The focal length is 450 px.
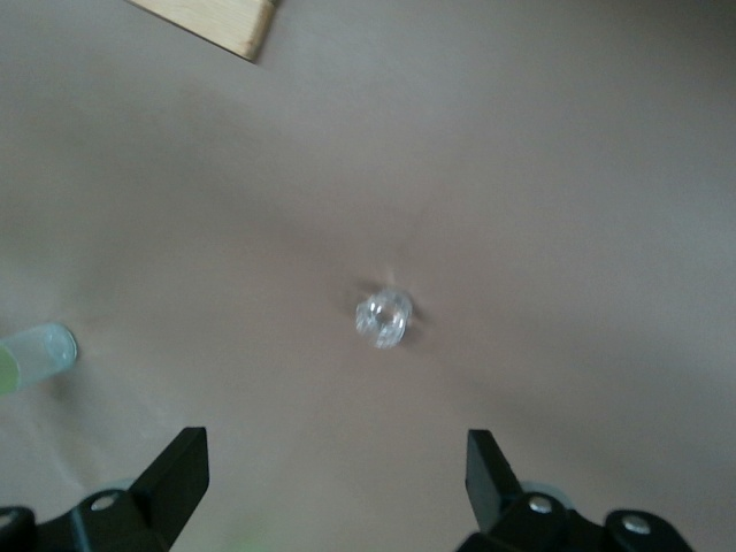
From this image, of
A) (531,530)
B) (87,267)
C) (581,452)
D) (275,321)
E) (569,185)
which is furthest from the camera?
(87,267)

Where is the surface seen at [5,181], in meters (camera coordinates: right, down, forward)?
(-0.508, -0.135, 0.613)

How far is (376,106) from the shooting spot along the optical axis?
0.452 meters

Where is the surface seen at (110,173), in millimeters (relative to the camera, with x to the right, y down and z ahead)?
(-330, -133, 561)

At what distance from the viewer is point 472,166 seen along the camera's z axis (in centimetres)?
43.7

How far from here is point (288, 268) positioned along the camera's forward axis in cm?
51.6

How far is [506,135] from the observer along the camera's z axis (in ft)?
1.387

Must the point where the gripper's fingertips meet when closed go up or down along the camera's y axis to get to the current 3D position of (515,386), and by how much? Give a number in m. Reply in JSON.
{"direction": "down", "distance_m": 0.055}

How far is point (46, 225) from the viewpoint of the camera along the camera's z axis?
1.995 feet

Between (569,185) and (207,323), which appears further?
(207,323)

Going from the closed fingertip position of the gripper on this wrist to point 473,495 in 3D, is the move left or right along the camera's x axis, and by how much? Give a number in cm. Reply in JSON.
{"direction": "right", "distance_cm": 4.3}

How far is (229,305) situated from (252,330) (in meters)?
0.043

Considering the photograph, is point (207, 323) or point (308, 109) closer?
point (308, 109)

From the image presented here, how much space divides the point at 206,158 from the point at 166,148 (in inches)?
2.25

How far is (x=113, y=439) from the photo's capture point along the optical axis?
0.653m

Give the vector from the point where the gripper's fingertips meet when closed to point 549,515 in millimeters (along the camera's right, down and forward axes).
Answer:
(51, -6, -64)

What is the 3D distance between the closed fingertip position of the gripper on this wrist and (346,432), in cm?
39.6

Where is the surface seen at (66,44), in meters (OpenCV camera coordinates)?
(-0.374, -0.287, 0.541)

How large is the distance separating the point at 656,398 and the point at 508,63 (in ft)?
1.154

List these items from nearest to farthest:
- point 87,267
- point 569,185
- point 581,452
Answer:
point 569,185 → point 581,452 → point 87,267

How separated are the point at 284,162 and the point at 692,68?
1.276 ft

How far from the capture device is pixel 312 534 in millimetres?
584

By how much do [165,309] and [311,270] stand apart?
218mm

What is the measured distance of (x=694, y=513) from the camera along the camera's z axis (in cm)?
44.3

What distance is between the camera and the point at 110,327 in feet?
2.006

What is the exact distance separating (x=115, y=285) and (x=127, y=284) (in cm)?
2.0

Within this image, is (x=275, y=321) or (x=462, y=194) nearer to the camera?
(x=462, y=194)
